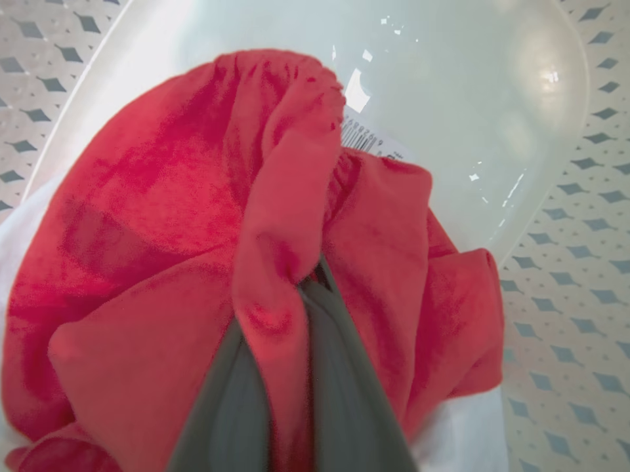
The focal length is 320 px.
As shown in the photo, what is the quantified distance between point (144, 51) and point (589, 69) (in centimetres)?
19.5

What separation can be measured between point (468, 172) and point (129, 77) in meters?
0.16

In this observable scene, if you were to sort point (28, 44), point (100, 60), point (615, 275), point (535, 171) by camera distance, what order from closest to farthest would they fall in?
point (28, 44) < point (100, 60) < point (615, 275) < point (535, 171)

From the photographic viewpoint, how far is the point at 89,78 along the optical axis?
0.331 ft

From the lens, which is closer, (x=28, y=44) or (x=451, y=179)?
(x=28, y=44)

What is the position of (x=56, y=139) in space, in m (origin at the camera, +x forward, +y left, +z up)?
(0.103, 0.091, 0.034)

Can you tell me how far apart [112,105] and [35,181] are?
39mm

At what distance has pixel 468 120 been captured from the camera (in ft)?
0.55

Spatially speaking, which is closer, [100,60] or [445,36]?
[100,60]

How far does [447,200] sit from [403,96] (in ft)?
0.19

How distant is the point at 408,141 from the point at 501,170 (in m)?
0.05

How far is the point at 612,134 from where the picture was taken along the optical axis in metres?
0.15

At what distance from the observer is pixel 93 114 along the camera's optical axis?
4.34 inches

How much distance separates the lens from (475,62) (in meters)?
0.16

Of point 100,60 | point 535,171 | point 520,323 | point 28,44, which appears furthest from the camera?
point 535,171

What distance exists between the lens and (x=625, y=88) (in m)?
0.14

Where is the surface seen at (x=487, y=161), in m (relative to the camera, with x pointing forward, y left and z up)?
(0.172, -0.089, 0.039)

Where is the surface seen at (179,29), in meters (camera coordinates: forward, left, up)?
(0.120, 0.054, 0.083)

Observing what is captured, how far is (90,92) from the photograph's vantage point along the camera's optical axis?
0.342ft

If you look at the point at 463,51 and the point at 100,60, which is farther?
the point at 463,51

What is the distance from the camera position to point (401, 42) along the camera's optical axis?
152mm

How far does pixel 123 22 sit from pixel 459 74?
14.9 cm

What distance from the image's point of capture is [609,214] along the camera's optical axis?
0.14m
